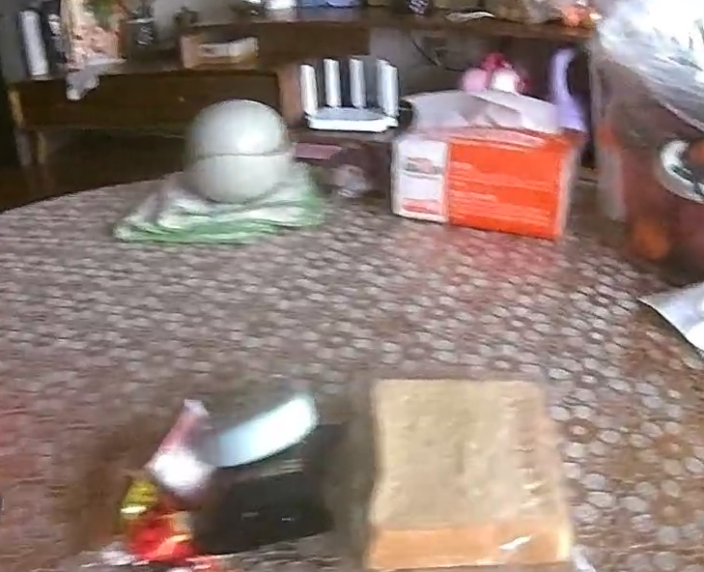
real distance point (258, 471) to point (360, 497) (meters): 0.042
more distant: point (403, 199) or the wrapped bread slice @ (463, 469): point (403, 199)
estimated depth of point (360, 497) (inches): 10.9
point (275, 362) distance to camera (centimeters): 40.5
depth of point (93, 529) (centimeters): 29.8
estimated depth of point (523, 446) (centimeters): 29.7
